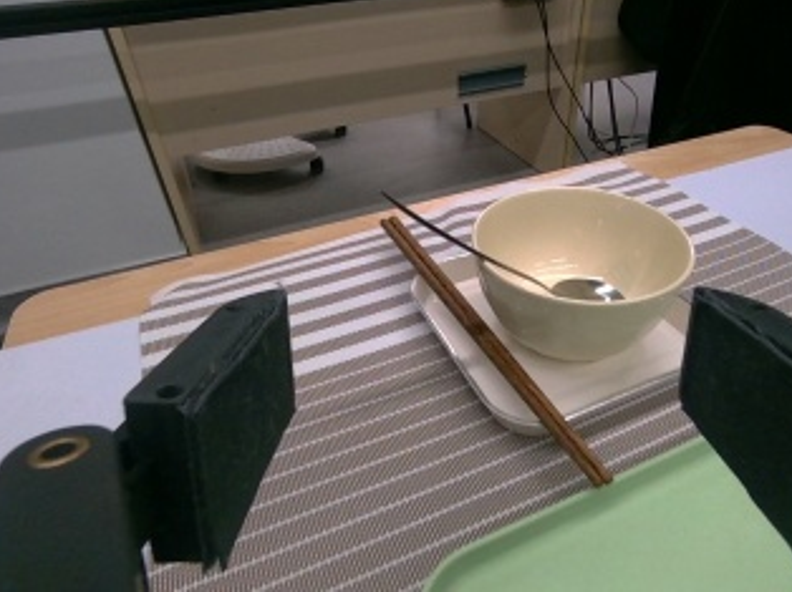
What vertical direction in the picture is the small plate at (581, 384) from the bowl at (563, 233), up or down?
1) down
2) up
1
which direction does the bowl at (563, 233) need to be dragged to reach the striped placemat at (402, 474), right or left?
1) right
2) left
2
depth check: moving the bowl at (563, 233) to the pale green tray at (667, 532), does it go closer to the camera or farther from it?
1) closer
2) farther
1
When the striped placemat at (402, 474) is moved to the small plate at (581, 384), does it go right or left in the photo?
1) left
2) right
2
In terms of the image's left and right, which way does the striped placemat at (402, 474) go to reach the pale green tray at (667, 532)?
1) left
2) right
2
